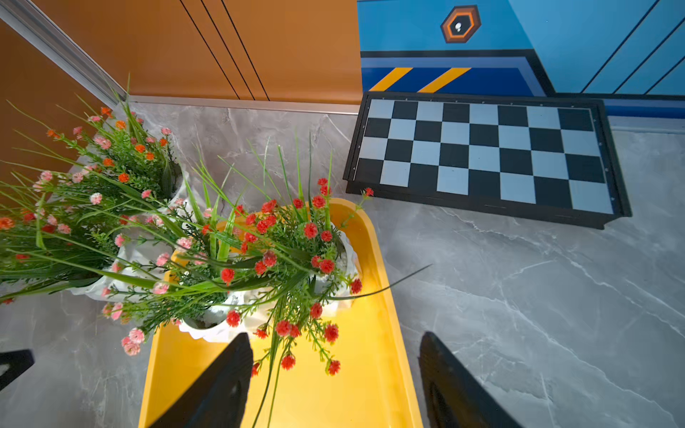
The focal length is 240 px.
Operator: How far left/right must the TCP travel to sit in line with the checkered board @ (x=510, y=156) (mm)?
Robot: It comes to 219 mm to the right.
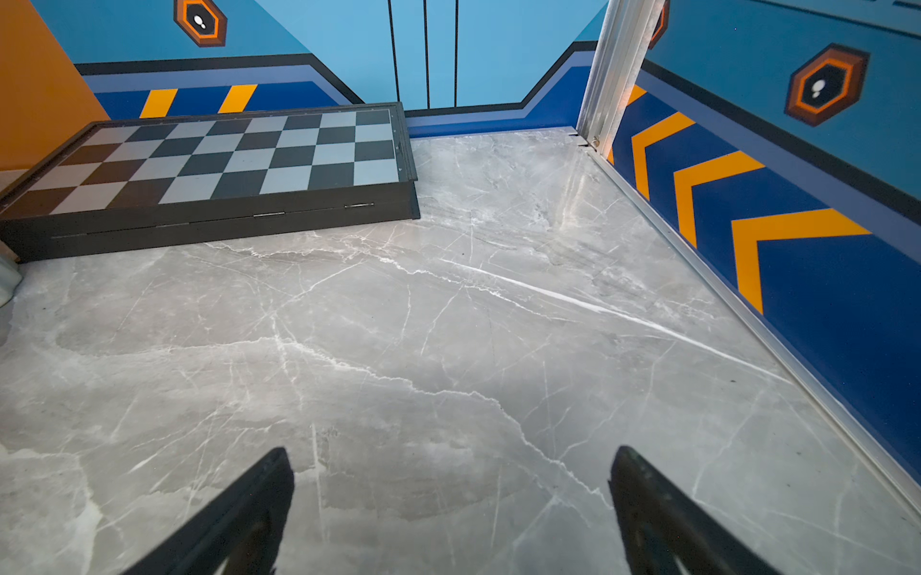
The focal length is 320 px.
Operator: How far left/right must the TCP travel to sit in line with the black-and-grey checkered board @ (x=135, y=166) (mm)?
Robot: It comes to 270 mm to the left.
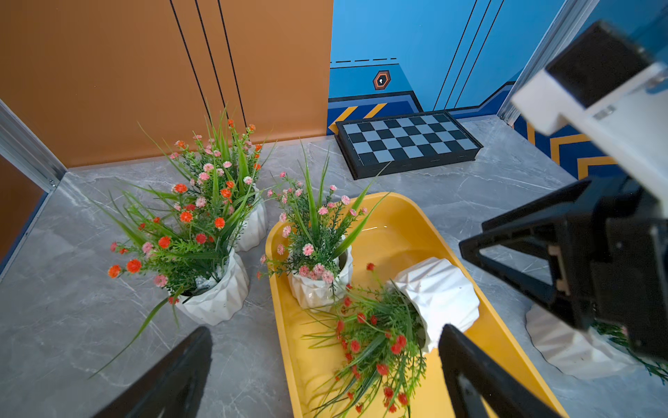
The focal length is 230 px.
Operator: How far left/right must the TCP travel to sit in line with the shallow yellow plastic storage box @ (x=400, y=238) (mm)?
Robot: It comes to 129 mm to the right.
